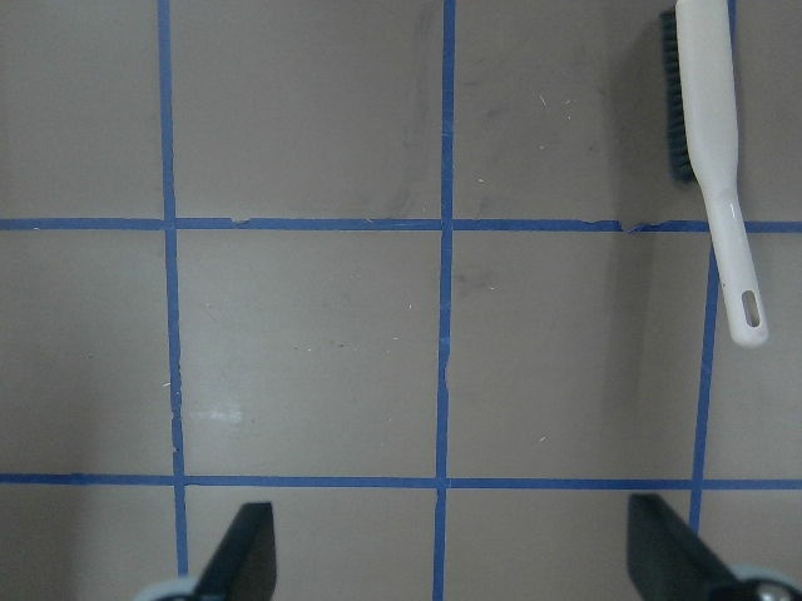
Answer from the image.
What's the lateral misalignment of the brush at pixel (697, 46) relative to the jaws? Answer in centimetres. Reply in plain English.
20.9 centimeters to the right, approximately.
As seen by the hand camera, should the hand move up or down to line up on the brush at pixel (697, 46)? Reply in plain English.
Shift up, then it points at the brush at pixel (697, 46).
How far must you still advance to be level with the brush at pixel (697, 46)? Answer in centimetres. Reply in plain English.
Close to 30.8 centimeters.
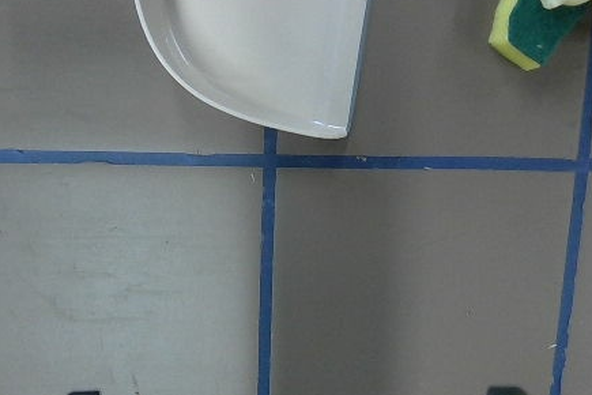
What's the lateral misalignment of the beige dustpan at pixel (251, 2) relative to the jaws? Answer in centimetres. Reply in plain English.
1.7 centimeters to the left, approximately.
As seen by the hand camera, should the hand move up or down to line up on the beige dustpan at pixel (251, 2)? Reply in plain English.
Shift up, then it points at the beige dustpan at pixel (251, 2).
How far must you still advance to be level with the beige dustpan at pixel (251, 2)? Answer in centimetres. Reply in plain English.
Close to 33.6 centimeters.
